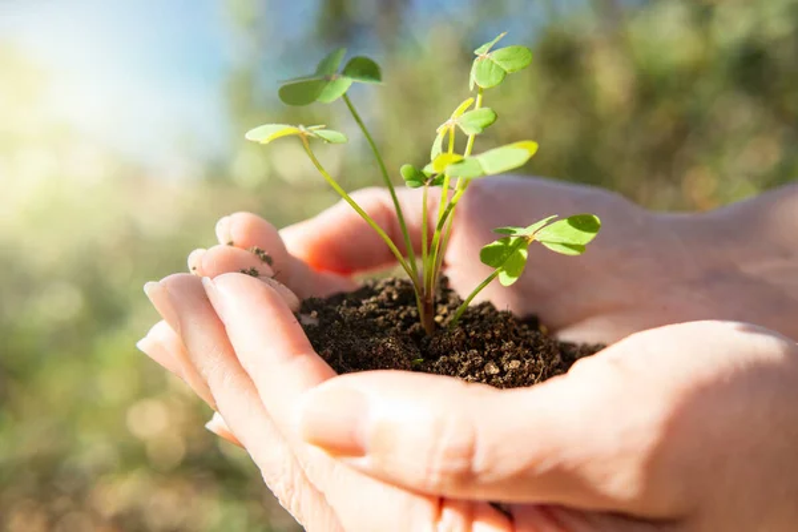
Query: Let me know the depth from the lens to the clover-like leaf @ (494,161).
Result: 0.232 m
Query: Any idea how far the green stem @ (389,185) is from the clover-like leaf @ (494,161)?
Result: 0.064 m
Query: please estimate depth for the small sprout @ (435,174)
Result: 0.278 m
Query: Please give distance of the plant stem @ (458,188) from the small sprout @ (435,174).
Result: 0.007 m
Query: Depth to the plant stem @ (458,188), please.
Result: 0.278 m
